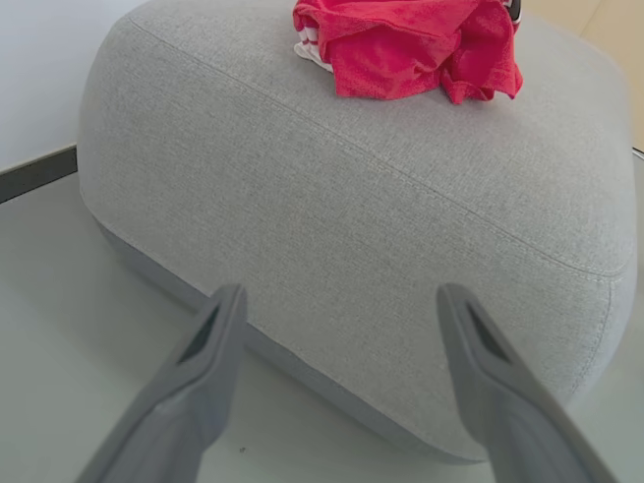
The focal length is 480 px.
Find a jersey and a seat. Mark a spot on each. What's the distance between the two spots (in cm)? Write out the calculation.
Jersey: pixel (411, 29), depth ≈ 34.3 cm
Seat: pixel (362, 186), depth ≈ 36.3 cm
Gap in the image plane ≈ 11.7 cm
Depth gap = 36.3 − 34.3 = 2.0 cm
Distance = √(gap in the image plane² + depth gap²) = √(11.7² + 2.0²) = 11.9 cm
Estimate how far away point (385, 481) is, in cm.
50.1
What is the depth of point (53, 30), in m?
0.573
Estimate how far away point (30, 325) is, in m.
0.509
